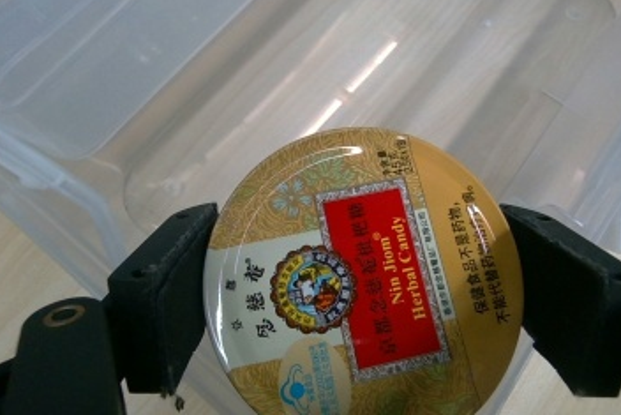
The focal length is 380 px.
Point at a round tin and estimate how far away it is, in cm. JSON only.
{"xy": [366, 281], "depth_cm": 7.8}
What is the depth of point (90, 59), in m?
0.236
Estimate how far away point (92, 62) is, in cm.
23.5
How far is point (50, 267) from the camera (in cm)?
20.3
